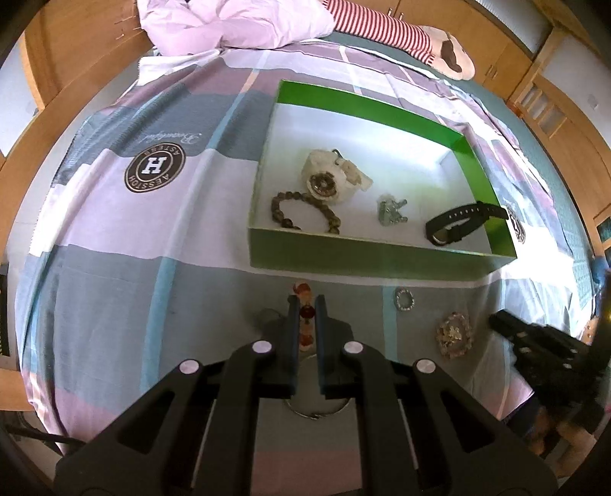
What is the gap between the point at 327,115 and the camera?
10.48 inches

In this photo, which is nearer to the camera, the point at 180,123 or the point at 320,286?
the point at 320,286

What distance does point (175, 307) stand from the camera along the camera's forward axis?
16.9 cm

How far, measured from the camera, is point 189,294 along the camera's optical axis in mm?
176

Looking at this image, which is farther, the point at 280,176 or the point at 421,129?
the point at 421,129

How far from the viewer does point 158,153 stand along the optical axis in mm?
233

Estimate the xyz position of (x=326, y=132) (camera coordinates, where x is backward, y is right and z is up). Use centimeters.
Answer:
(-28.8, 2.8, 14.7)

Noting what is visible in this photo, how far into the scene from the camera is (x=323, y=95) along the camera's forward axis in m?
0.240

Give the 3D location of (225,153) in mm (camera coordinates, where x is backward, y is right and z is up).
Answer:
(-246, -92, 104)

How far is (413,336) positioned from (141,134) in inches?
16.15

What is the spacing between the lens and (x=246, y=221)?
8.50 inches

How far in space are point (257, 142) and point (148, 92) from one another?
8.53 inches

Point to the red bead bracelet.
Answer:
(306, 324)

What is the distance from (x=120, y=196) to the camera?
7.86 inches

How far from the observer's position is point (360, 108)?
0.253 m

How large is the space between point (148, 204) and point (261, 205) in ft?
0.402

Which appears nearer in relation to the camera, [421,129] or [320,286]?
[320,286]

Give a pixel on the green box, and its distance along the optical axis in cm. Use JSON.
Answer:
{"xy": [366, 255], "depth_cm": 16.7}

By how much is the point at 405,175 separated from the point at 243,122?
0.230 m
